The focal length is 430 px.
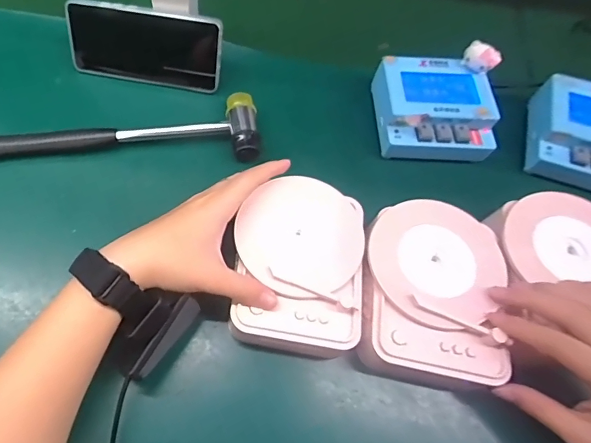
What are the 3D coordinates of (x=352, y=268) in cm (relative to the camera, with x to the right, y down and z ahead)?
(4.1, 3.5, 36.0)

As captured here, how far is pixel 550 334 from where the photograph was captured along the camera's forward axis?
0.323 m

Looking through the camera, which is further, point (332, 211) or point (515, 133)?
point (515, 133)

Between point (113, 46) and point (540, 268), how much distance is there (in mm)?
716

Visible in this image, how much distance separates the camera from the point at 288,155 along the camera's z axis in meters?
0.502

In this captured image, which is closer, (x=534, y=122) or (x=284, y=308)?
(x=284, y=308)

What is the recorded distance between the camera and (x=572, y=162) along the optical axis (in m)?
0.450

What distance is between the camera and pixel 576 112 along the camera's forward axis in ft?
1.514

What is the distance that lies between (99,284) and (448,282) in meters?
0.256

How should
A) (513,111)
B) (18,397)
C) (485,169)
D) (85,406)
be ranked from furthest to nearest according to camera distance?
1. (513,111)
2. (485,169)
3. (85,406)
4. (18,397)

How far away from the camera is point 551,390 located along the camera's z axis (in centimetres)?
37.9

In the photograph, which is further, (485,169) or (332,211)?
(485,169)

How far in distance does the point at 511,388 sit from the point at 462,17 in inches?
22.32

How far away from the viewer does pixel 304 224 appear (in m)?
0.364

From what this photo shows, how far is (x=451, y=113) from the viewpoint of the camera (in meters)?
0.436

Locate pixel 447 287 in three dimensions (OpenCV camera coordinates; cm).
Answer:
(10.9, 4.8, 35.5)

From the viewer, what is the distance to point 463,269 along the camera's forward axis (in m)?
0.366

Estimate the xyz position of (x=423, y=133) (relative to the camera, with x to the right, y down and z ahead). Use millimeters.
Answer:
(118, -86, 438)

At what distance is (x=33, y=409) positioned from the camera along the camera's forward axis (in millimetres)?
277

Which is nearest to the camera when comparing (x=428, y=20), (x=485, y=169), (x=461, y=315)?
(x=461, y=315)

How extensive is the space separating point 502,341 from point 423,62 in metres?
0.274

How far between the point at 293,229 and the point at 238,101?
0.519 ft

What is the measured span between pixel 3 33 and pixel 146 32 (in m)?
0.256
